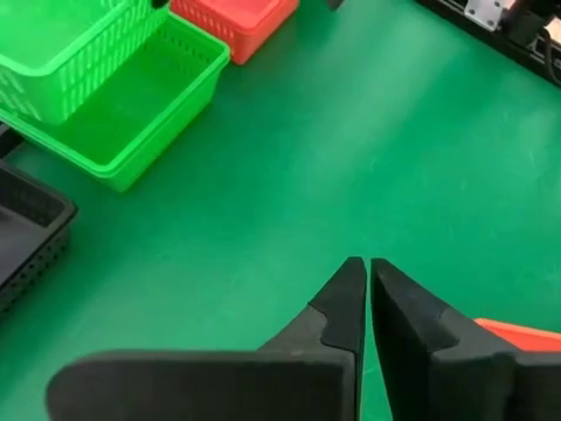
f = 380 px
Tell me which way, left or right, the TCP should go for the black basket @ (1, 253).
left
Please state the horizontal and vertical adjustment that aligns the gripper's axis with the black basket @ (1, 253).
left: 0.240 metres / down: 0.059 metres
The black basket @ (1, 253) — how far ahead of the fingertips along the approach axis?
0.137 metres
